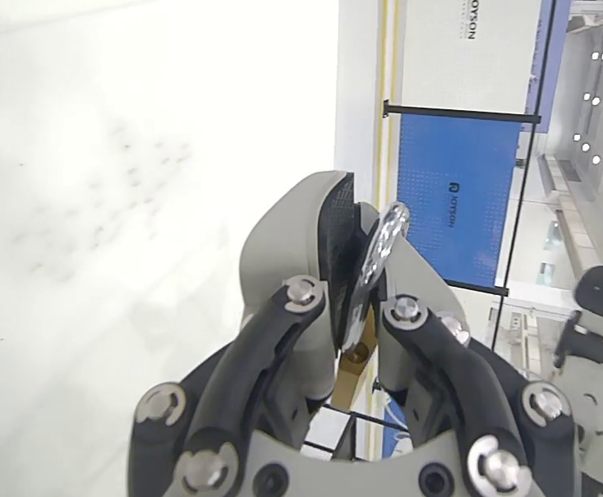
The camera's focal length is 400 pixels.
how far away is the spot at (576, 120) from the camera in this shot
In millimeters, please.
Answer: 9973 millimeters, roughly.
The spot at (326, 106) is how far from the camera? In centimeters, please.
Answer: Estimated at 56 centimeters.
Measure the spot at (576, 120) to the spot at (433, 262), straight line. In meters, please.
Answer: About 10.16 meters apart.
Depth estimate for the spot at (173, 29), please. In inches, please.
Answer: About 11 inches from the camera.
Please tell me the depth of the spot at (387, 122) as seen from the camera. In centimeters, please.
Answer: Close to 307 centimeters.
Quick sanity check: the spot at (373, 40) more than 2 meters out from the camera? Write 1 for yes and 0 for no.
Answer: 1
